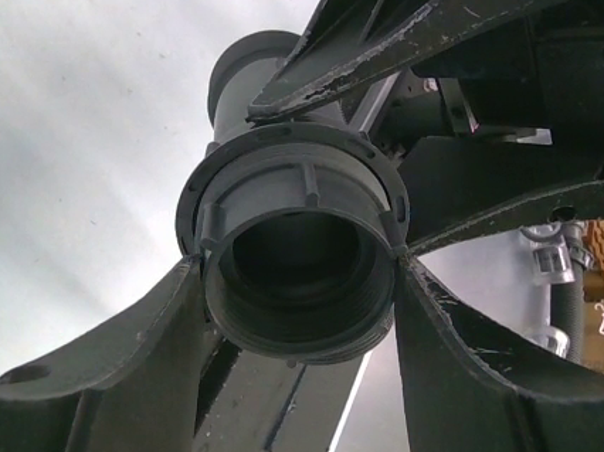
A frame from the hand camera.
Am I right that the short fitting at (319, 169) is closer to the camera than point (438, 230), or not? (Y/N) Y
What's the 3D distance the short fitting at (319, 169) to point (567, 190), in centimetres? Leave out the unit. 9.3
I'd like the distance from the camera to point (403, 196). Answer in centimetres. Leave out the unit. 16.5
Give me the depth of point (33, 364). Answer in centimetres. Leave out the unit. 7.8
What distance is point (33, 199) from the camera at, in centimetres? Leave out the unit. 29.6
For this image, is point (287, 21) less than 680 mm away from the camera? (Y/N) Y
